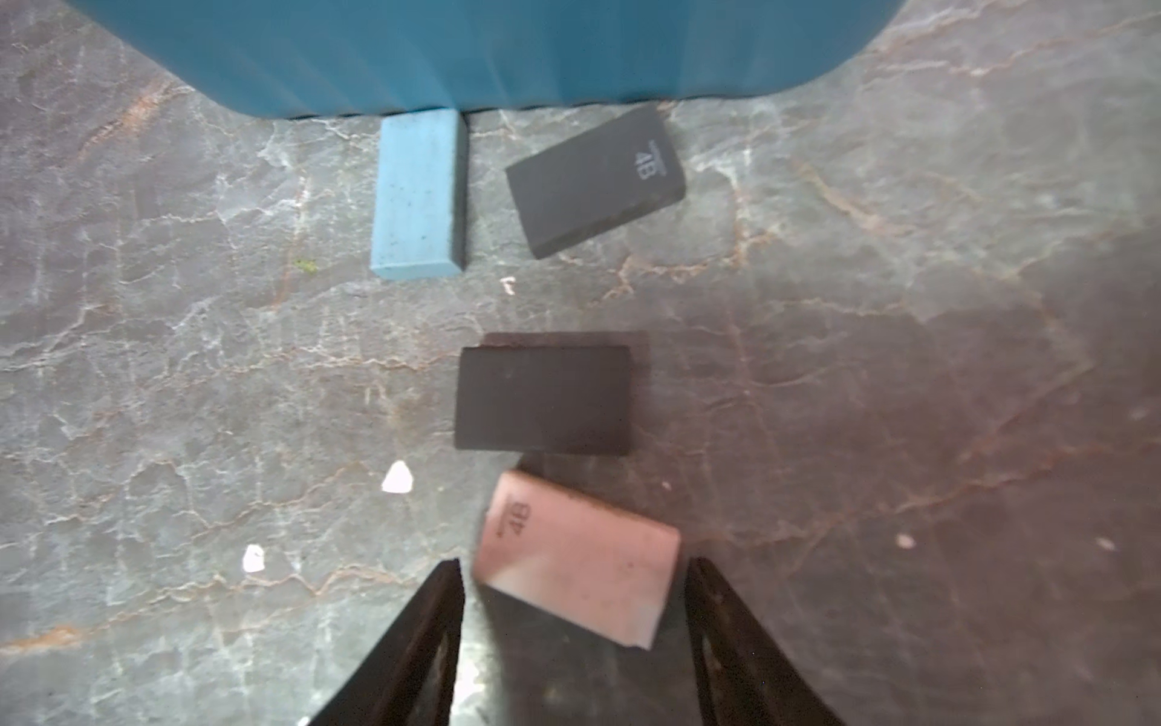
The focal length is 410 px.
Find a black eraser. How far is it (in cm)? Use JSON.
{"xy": [544, 398], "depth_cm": 10.1}
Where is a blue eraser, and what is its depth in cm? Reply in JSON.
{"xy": [418, 195], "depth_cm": 11.6}
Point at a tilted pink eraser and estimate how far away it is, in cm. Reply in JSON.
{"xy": [575, 554], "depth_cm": 9.4}
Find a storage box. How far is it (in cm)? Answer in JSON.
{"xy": [504, 57], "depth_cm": 9.8}
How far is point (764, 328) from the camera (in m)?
0.104
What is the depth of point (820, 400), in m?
0.099
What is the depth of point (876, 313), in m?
0.101
